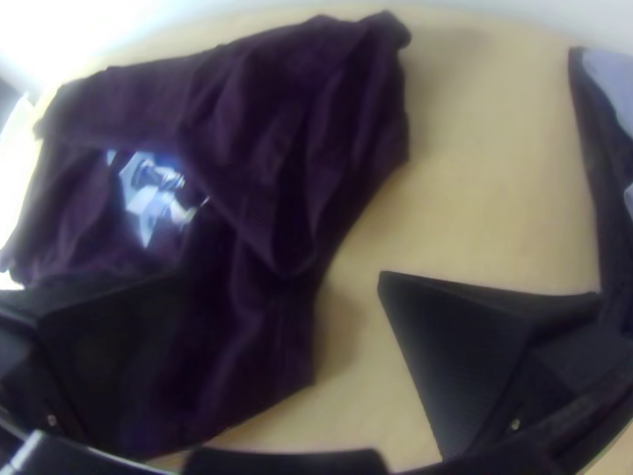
Prompt: I want to know how far the point at (432, 65) is from the camera. [millimeters] Leave out the unit.
Response: 223

Prompt: Judging from the image, how far is the point at (495, 253) from the point at (113, 342), in millimeters? Leave out the unit.
Response: 206

Prompt: Which one is closer up, the point at (113, 342) or the point at (495, 253)?
Response: point at (113, 342)

